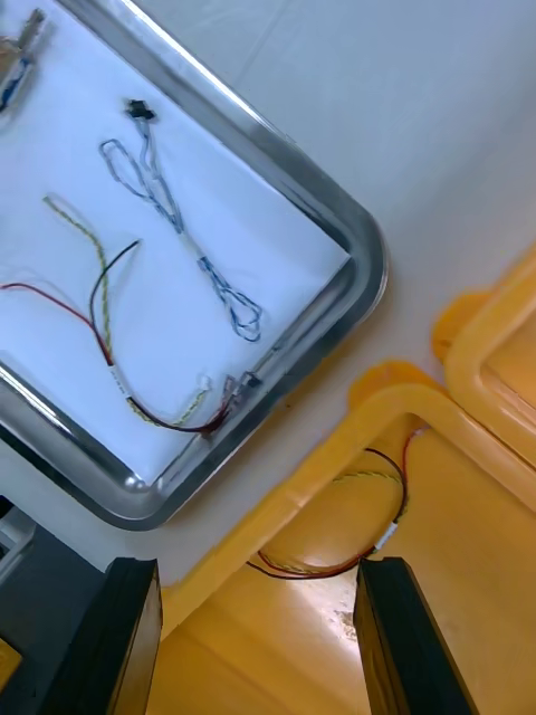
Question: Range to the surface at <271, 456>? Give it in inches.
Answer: roughly 11.8 inches

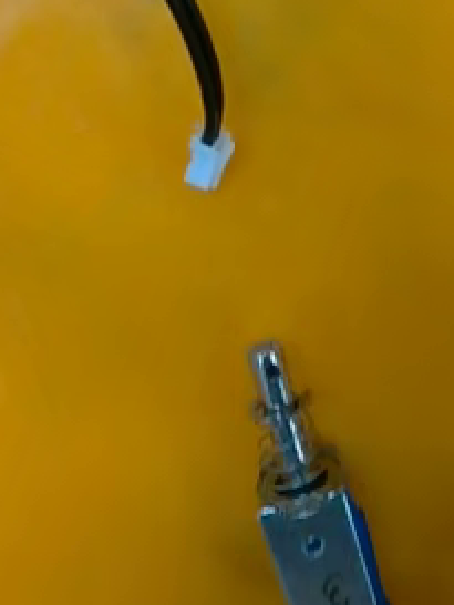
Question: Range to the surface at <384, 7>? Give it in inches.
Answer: roughly 4.8 inches

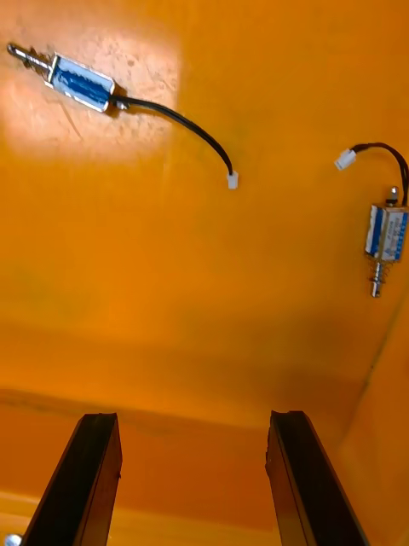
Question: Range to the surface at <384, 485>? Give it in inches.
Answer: roughly 7.6 inches

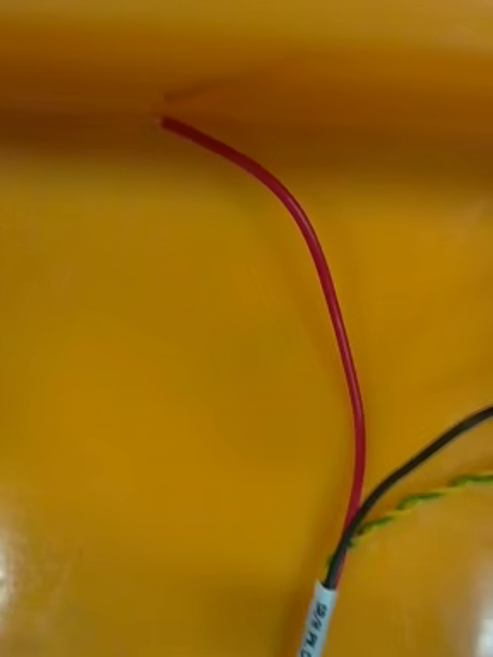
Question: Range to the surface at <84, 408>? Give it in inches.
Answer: roughly 5.0 inches

